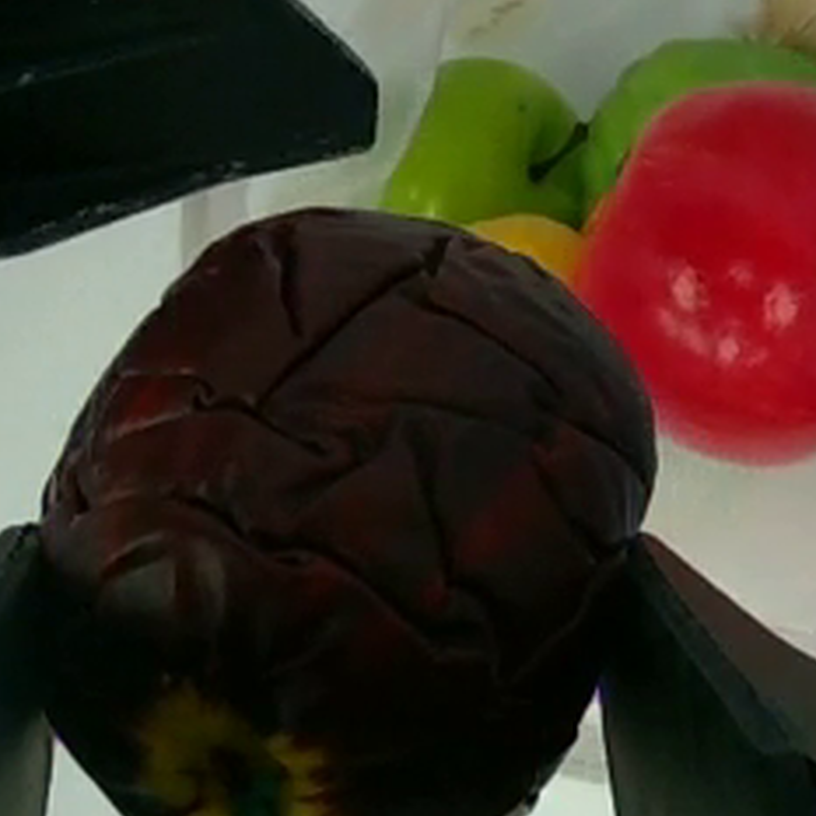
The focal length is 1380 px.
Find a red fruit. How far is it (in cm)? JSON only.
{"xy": [758, 264], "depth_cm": 27.6}
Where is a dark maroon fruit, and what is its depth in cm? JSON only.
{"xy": [344, 544], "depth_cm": 11.8}
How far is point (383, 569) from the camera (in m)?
0.12
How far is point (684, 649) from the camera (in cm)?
10.7
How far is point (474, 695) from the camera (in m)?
0.12
